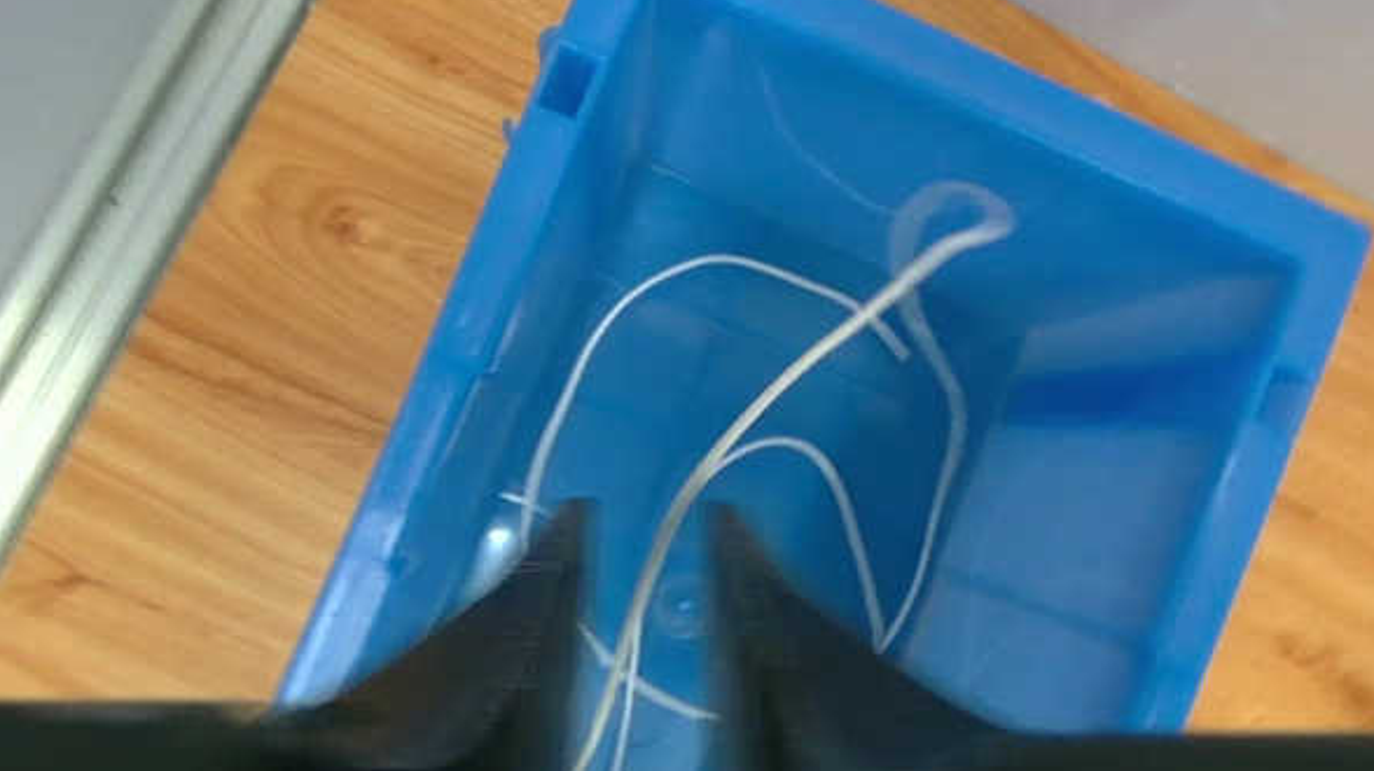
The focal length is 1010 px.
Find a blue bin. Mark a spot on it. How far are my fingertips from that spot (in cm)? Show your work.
Where the fingertips would meet: pixel (646, 526), depth: about 14.9 cm
Blue bin: pixel (765, 124), depth: about 22.4 cm
Ahead = object depth - fingertip depth = 22.4 - 14.9 = 7.5 cm
Right of the fingertips: about 2.6 cm
Down from the fingertips: about -8.0 cm
Distance = sqrt(ahead^2 + right^2 + down^2) = sqrt(7.5^2 + 2.6^2 + (-8.0)^2) = 11.3 cm
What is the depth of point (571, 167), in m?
0.18
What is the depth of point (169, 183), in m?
0.30
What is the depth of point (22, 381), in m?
0.30
